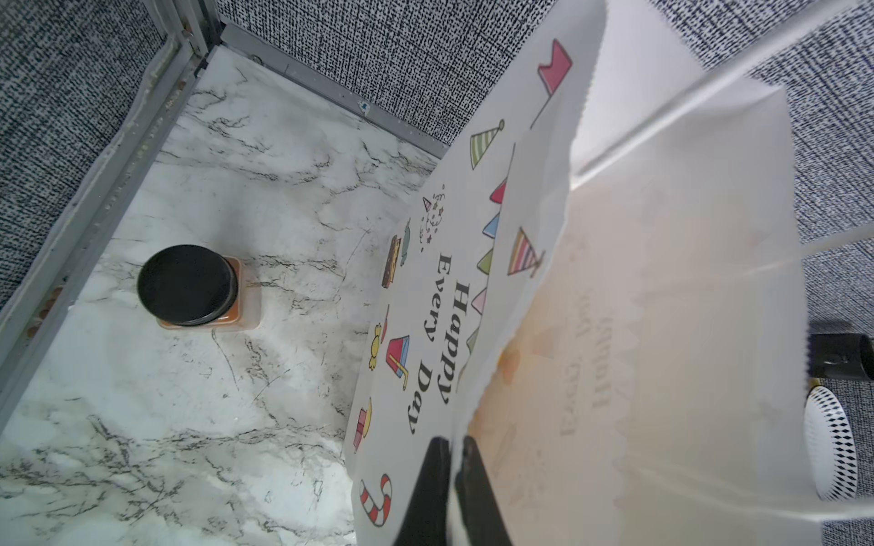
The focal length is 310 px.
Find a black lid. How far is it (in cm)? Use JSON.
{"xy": [186, 283], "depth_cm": 16.9}
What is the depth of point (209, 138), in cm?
27.9
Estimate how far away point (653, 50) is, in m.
0.085
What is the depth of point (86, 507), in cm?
21.0
